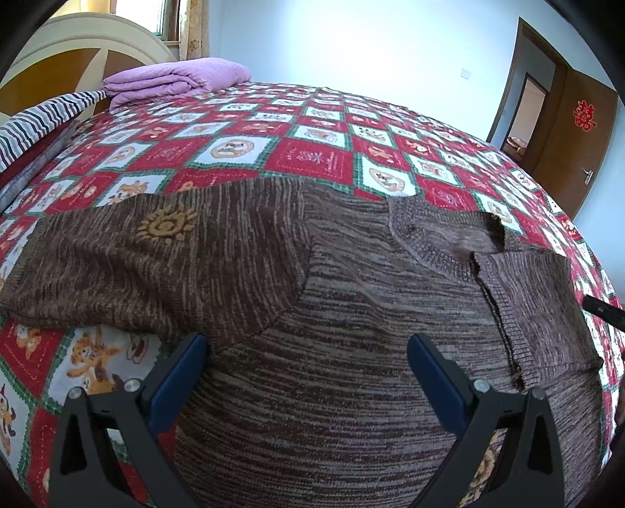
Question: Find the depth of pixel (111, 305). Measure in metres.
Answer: Around 0.106 m.

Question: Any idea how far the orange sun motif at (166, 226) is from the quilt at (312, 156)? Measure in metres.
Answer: Around 0.187 m.

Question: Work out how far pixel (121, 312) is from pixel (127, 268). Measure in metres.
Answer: Around 0.034 m.

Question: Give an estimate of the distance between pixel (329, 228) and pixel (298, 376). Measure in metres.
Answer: Around 0.104 m.

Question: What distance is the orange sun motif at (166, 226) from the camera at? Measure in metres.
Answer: Around 0.161 m.

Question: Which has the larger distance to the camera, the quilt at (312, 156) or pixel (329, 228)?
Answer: The quilt at (312, 156).

